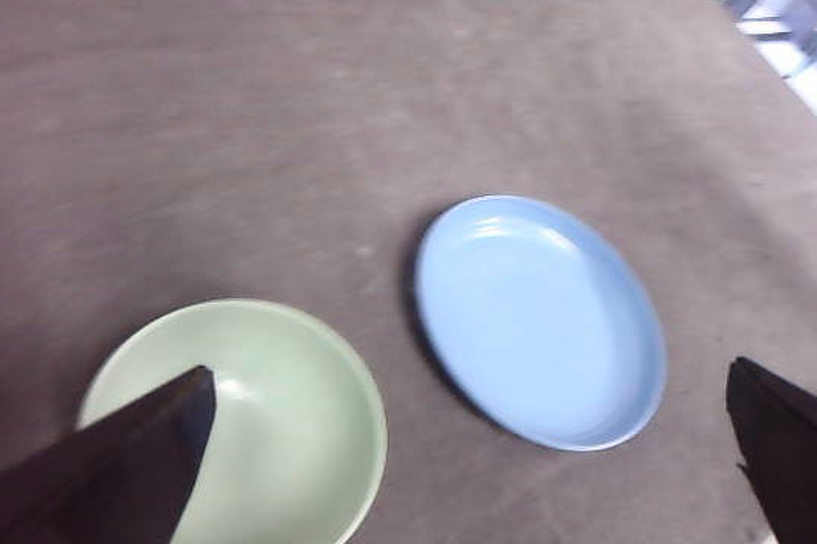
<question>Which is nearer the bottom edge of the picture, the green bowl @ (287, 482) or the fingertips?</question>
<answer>the green bowl @ (287, 482)</answer>
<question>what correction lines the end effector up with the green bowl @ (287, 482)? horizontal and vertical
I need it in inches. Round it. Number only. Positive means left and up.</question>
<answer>[+4, -7]</answer>
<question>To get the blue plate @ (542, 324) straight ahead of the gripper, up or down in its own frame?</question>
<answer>down</answer>
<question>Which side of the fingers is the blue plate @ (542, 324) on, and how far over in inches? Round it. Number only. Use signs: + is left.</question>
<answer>-2</answer>
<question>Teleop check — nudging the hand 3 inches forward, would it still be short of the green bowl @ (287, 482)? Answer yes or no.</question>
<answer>yes</answer>
